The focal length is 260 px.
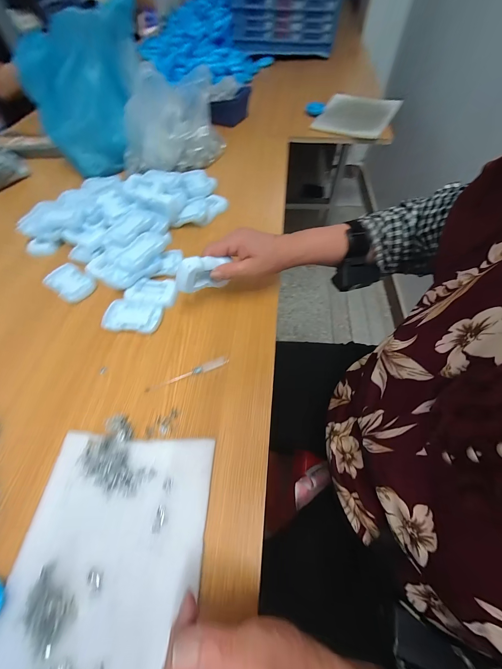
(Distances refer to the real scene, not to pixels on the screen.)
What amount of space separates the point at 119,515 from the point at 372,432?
0.951 feet

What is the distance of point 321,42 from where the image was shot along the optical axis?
3.355 ft

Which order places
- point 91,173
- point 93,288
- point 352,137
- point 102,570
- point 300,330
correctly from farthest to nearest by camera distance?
point 300,330, point 352,137, point 91,173, point 93,288, point 102,570

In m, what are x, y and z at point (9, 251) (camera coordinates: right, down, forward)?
(-0.498, -0.172, 0.529)

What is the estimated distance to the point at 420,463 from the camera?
24.8cm

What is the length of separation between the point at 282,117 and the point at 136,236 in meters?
0.998

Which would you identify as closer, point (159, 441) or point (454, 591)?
point (454, 591)

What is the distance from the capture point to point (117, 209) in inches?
21.01

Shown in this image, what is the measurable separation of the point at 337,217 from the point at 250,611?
6.810ft

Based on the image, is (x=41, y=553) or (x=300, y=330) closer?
(x=41, y=553)

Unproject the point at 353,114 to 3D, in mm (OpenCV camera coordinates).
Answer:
(313, -670, 782)

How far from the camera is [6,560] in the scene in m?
0.263

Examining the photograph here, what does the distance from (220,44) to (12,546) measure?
150.5 centimetres

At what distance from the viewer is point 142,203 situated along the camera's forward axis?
0.520 m

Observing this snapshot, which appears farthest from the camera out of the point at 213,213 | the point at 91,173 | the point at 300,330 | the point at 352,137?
the point at 300,330

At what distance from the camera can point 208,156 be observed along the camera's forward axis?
2.206ft

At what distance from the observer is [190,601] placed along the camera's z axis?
0.607 ft

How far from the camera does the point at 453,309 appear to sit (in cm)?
23.4

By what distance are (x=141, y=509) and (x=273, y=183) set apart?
1451 mm

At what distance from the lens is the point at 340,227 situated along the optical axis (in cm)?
37.8

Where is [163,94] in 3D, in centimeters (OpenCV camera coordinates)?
(-18.9, -51.8, 55.4)

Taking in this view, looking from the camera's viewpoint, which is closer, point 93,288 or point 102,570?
point 102,570

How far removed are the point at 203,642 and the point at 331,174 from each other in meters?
2.430
